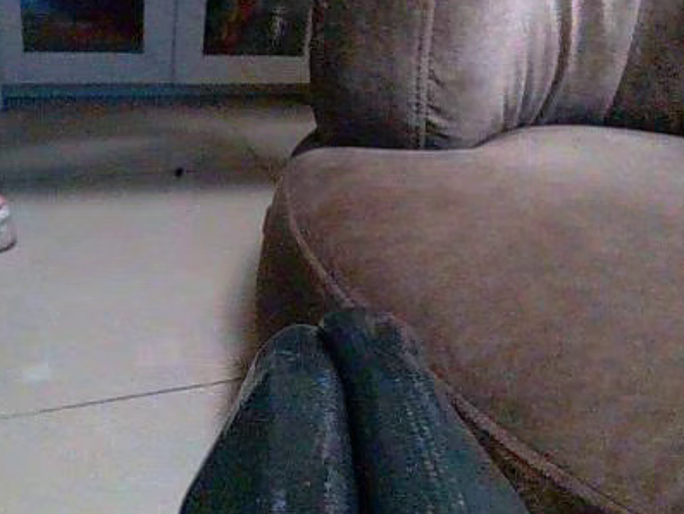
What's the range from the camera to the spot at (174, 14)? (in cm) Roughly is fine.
approx. 139 cm
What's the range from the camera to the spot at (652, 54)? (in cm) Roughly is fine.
approx. 68 cm
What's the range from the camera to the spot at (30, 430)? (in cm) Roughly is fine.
approx. 71 cm
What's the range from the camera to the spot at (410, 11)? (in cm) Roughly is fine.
approx. 49 cm
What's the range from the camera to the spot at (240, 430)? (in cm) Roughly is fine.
approx. 7 cm
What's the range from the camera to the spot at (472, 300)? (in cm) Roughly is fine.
approx. 38 cm
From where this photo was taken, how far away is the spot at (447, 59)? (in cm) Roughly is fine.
approx. 52 cm
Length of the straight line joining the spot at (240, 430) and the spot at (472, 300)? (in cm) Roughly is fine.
approx. 33 cm
